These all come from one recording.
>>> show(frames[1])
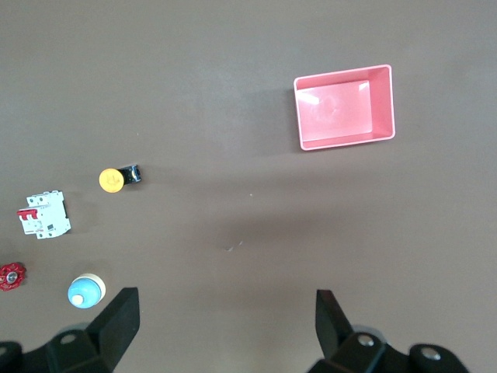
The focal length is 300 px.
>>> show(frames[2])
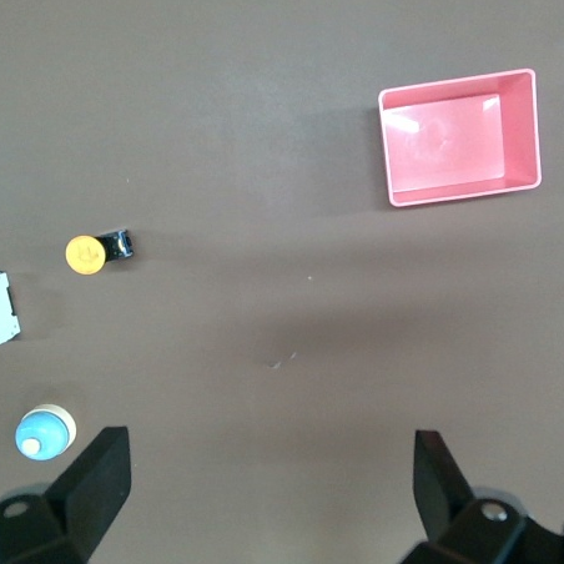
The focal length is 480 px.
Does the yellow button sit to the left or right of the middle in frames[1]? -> Left.
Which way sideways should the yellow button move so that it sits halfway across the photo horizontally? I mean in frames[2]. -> Right.
